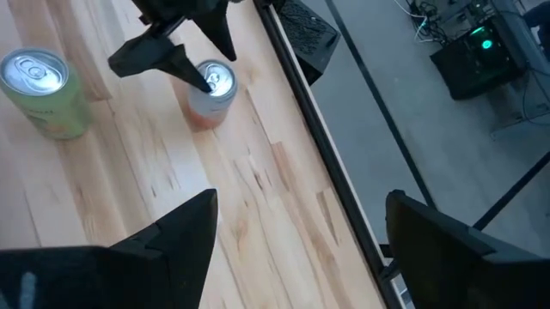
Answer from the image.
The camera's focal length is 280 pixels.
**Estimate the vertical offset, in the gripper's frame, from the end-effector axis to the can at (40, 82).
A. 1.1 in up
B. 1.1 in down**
A. 1.1 in up

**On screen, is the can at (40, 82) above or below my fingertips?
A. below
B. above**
B. above

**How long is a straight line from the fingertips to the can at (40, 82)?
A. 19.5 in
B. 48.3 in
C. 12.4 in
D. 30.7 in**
C. 12.4 in

